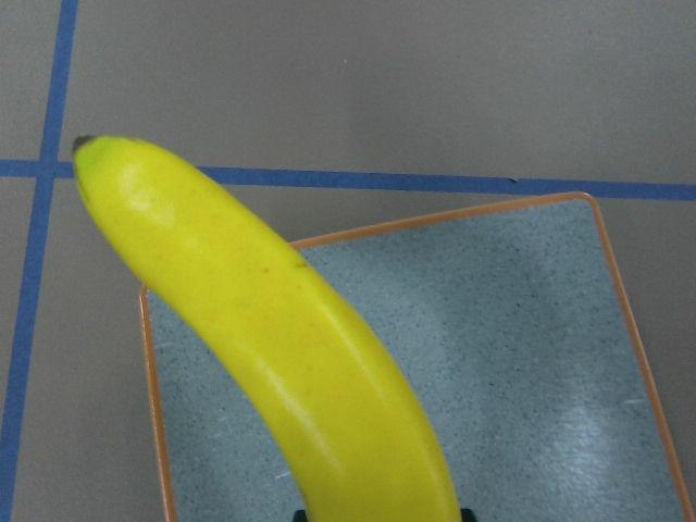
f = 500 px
Prompt: Depth to the spot at pixel (x=245, y=245), please. Answer in inches.
Response: 5.7 in

Prompt: farther from camera: the spot at pixel (x=439, y=477) or the spot at pixel (x=623, y=328)?
Response: The spot at pixel (x=623, y=328)

Prompt: What's the z-distance of the spot at pixel (x=544, y=423) from the camera, in inches?
Response: 9.0 in

Prompt: Distance, the spot at pixel (x=49, y=22) to the spot at pixel (x=71, y=327), in inches?
Response: 7.4 in

Prompt: Estimate the camera's range to the spot at pixel (x=71, y=327). Answer in inches.
Response: 10.8 in

Prompt: Give me the range from the camera to the spot at pixel (x=49, y=22). Answer in inches.
Response: 12.1 in

